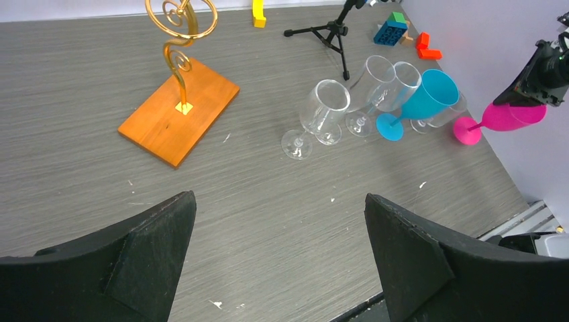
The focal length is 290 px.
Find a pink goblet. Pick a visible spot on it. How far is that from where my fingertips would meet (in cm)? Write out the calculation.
Where the fingertips would meet: at (278, 197), depth ≈ 14.9 cm
Pink goblet: at (504, 117), depth ≈ 57.8 cm
Forward = object depth - fingertip depth = 57.8 - 14.9 = 42.9 cm
Right of the fingertips ≈ 44.7 cm
Down from the fingertips ≈ -10.7 cm
Distance = √(forward² + right² + down²) = √(42.9² + 44.7² + (-10.7)²) = 62.9 cm
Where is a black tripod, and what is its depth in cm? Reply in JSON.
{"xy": [335, 26], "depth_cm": 68.2}
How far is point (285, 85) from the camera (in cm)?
65.8
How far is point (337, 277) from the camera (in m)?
0.52
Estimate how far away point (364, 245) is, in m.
0.56
